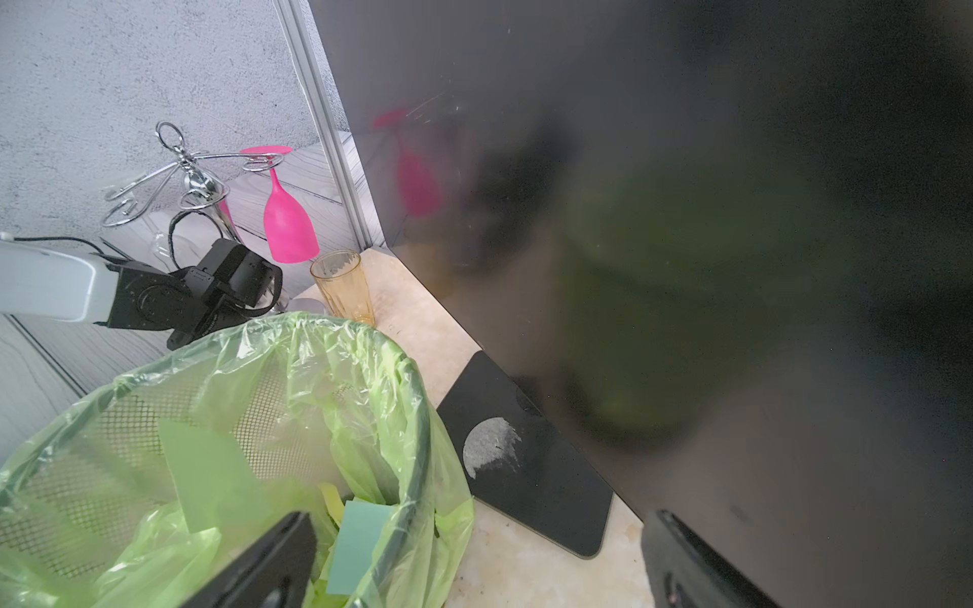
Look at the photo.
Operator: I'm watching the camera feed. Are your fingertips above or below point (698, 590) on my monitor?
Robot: above
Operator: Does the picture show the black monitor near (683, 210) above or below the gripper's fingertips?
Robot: above
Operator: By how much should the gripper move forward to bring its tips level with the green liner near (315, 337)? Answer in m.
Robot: approx. 0.161 m
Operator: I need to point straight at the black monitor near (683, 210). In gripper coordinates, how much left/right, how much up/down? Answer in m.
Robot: right: 0.068 m / up: 0.066 m
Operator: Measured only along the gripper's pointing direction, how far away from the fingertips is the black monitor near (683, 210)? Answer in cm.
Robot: approx. 5.6 cm
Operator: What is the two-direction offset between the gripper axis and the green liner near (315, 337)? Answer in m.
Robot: left: 0.128 m / down: 0.041 m
